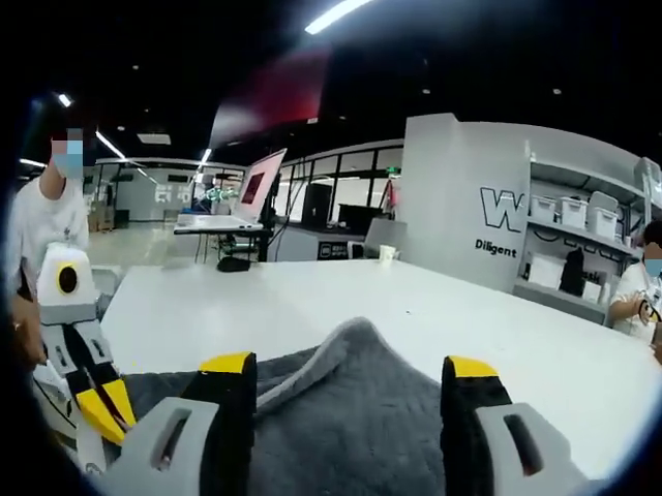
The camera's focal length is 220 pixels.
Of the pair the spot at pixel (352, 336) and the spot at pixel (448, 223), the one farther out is the spot at pixel (448, 223).
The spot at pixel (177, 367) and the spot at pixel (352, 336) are 235 mm apart.
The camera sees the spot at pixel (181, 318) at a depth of 276 mm.
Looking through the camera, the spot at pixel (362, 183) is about 4551 mm away.
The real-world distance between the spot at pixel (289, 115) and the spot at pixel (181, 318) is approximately 575 mm.
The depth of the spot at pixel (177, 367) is 177 mm.
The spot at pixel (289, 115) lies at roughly 518 mm from the camera.
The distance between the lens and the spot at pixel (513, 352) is 286 mm.
